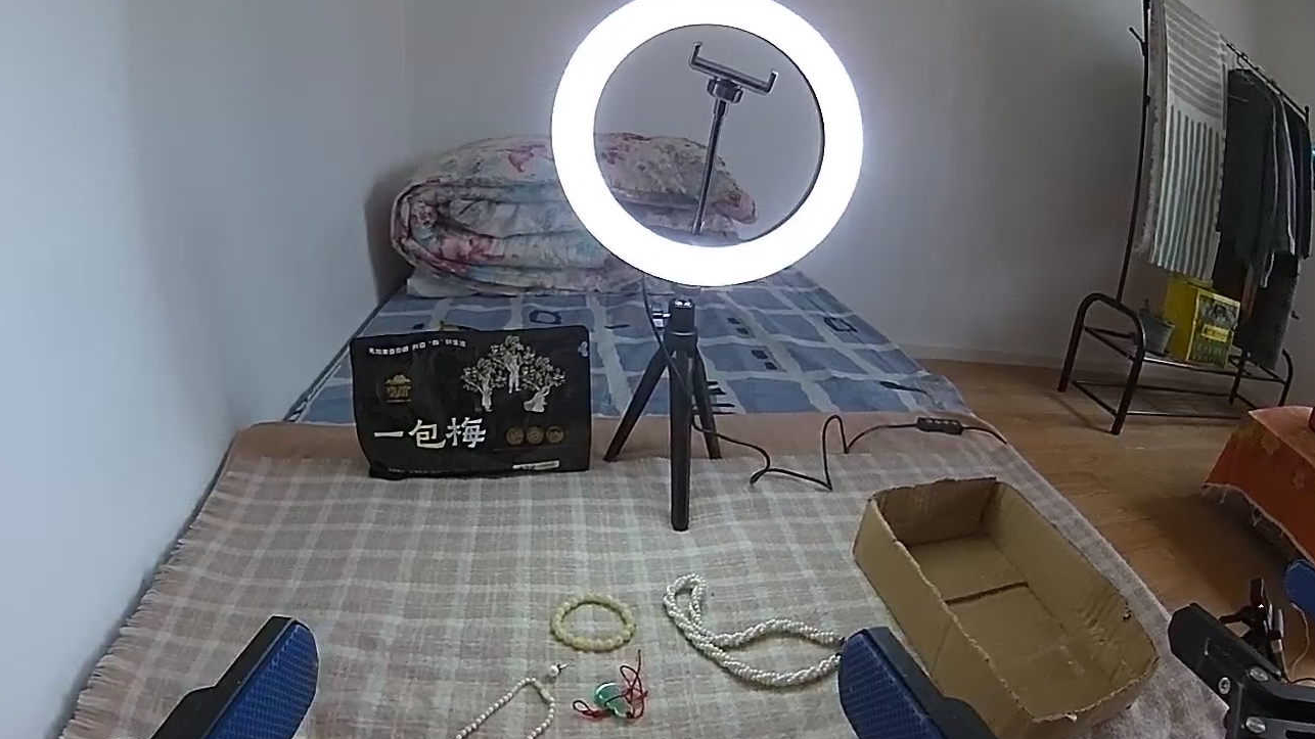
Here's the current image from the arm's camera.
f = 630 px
### Were the black snack bag located at (442, 400) exchanged with an item placed at the very middle of the picture, in which direction, right or left, would the item be carried?
left

### Which way should the camera pan to bring the black snack bag located at (442, 400) to the centre of the view, left or right?
left

